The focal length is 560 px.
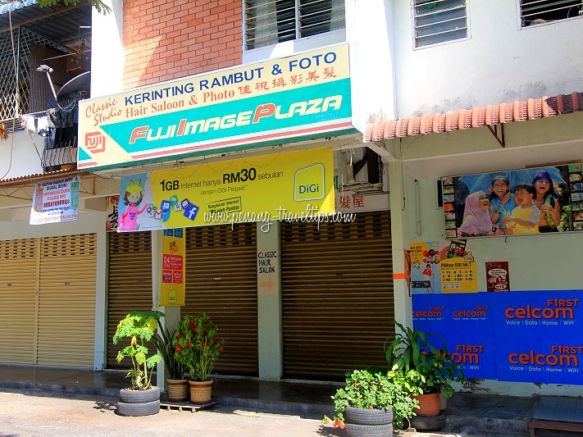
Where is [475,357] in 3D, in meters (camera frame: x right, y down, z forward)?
(2.95, 2.22, 9.07)

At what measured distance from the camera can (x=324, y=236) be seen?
1076 cm

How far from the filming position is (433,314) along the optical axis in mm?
9416

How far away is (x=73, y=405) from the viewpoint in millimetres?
9452

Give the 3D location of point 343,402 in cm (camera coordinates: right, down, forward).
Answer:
(66, 232, 706)

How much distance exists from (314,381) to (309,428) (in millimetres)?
2737

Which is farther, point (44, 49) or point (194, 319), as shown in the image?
point (44, 49)

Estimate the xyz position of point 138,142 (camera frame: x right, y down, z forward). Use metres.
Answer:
(-2.27, -1.13, 8.26)

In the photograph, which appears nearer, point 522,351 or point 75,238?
point 522,351

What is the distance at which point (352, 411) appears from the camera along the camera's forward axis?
22.5 feet

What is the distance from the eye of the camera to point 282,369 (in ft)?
35.4

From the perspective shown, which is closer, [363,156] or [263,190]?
[263,190]

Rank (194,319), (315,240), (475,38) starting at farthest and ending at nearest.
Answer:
1. (315,240)
2. (194,319)
3. (475,38)

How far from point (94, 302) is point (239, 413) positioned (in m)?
5.89

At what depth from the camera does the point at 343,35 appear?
26.1 ft

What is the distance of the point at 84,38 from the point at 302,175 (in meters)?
6.94

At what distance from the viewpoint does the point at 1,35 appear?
1137 cm

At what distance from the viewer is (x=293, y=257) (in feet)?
36.2

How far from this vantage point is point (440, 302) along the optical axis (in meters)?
9.39

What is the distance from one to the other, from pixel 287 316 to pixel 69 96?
5.96 meters

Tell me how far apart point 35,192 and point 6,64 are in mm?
3330

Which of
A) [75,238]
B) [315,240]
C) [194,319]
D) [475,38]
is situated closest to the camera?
[475,38]

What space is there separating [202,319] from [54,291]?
631 centimetres
